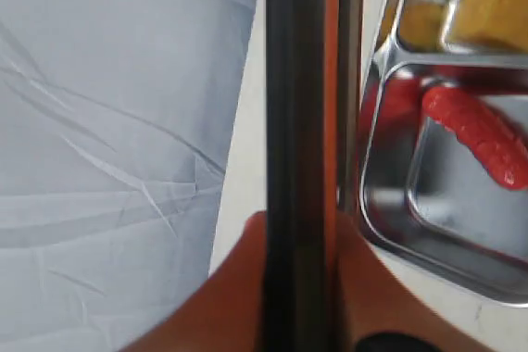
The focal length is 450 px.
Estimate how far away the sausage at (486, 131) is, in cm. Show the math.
Real size ≈ 2.8 cm
Endpoints: (470, 148), (499, 118)
Size in the image = √((499 − 470)² + (148 − 118)²) = 42 px
Distance from the camera = focal length × real size ÷ size in the image = 450 × 2.8 ÷ 42 = 30.0 cm
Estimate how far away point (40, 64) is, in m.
0.45
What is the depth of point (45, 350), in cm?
48.3
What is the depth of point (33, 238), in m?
0.47
